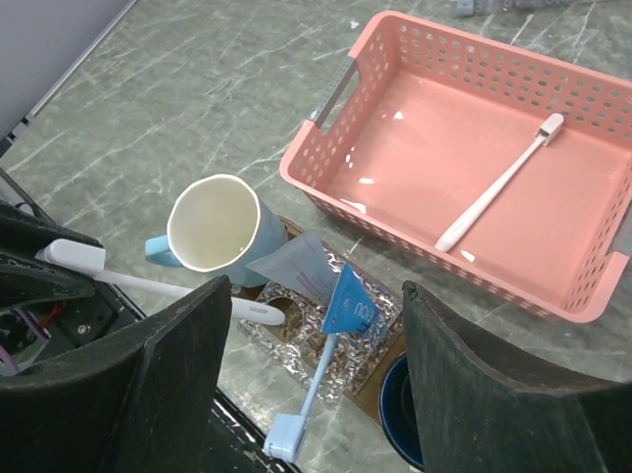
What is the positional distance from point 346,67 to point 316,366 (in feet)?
0.938

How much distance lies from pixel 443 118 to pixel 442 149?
37mm

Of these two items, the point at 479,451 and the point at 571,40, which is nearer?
the point at 479,451

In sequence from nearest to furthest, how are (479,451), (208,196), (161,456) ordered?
(479,451), (161,456), (208,196)

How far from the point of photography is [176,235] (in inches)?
14.57

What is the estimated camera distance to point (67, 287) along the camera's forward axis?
0.225m

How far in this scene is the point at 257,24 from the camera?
0.596m

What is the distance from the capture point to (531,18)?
0.494m

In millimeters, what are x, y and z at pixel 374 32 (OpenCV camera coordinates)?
(59, -208, 445)

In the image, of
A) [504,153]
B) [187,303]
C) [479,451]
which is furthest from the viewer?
[504,153]

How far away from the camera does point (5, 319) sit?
0.536m

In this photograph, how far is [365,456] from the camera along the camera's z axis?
40.8cm

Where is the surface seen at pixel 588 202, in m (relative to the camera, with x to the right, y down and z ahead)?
(0.265, -0.033, 0.418)

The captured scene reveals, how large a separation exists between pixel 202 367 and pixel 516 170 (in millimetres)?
415

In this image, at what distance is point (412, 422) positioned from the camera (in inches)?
13.25

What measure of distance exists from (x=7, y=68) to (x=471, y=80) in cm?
64.2

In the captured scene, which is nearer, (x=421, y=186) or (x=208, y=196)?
(x=208, y=196)

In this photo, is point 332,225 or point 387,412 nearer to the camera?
point 387,412

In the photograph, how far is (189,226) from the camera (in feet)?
1.262

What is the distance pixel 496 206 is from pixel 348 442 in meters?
0.271

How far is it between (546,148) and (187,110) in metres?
0.434

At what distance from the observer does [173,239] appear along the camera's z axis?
0.366m

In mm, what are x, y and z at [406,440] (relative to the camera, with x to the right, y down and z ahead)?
(65, 146, 315)
